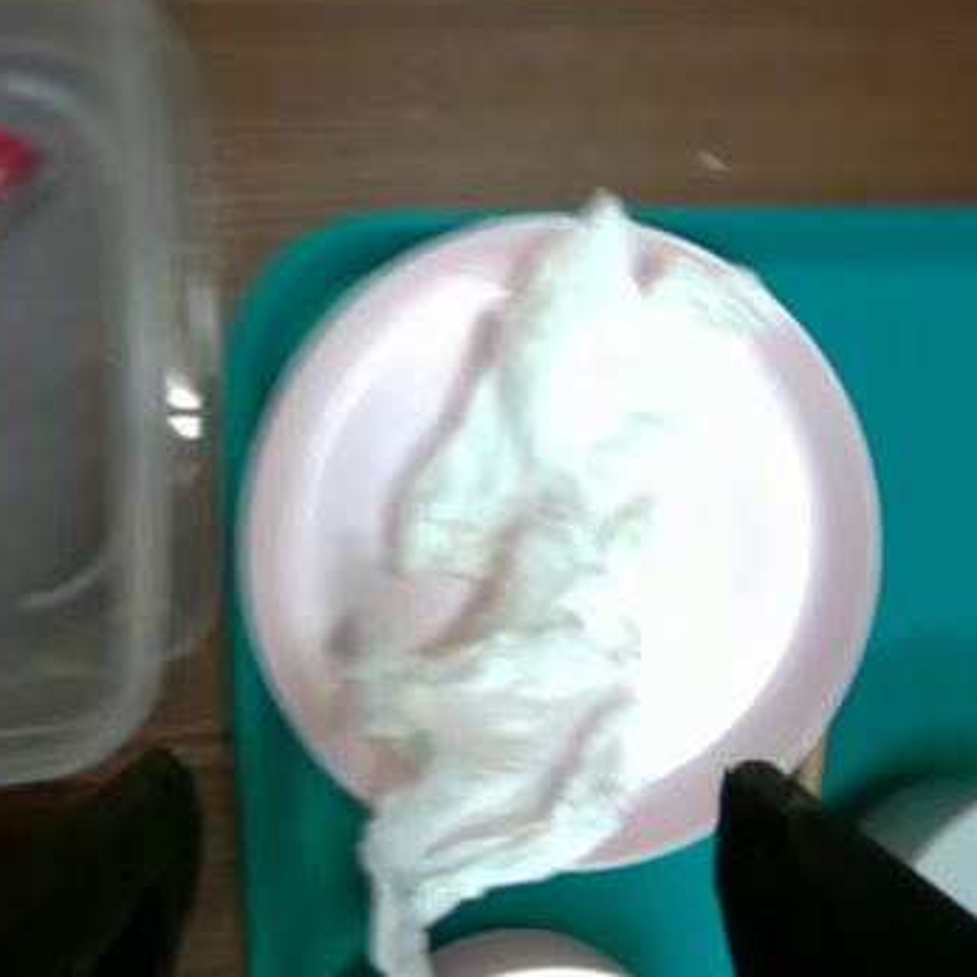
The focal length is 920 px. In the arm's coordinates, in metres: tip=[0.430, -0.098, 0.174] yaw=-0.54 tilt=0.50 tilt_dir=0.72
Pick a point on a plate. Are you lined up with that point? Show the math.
Plate: pixel (752, 662)
Where the gripper would land: (358, 600)
Offset right in the image ≈ 0.122 m
Offset up in the image ≈ -0.021 m
Image right, in the arm's axes = (cos(yaw), sin(yaw)) = (cos(-0.54), sin(-0.54)) = (0.858, -0.514)
Image up, in the arm's axes = (-sin(yaw), cos(yaw)) = (0.514, 0.858)
Move = offset right × image right + offset up × image up = 0.122 × (0.858, -0.514) + (-0.021) × (0.514, 0.858) = (0.094, -0.081) m
New position = tip + move = (0.430, -0.098) + (0.094, -0.081) = (0.524, -0.179) m
Length of the move = √(0.094² + (-0.081)²) = 0.124 m
Lined up (within 0.02 m)? 0.124 ≥ 0.02, so no
